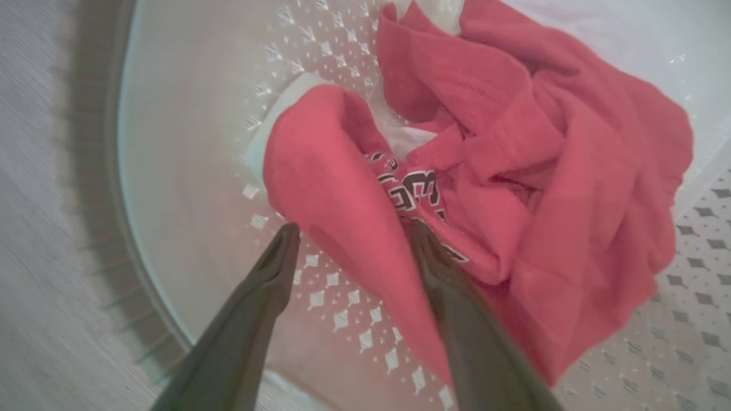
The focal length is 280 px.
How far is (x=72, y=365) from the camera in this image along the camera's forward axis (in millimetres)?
385

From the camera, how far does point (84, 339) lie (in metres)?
0.36

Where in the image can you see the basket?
[182,132]

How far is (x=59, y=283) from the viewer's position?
13.88 inches

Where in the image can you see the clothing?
(513, 170)

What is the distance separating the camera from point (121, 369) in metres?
0.36

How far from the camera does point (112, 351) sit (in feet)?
1.15

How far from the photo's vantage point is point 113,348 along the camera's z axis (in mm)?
350

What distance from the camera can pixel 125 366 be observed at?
35.2 cm
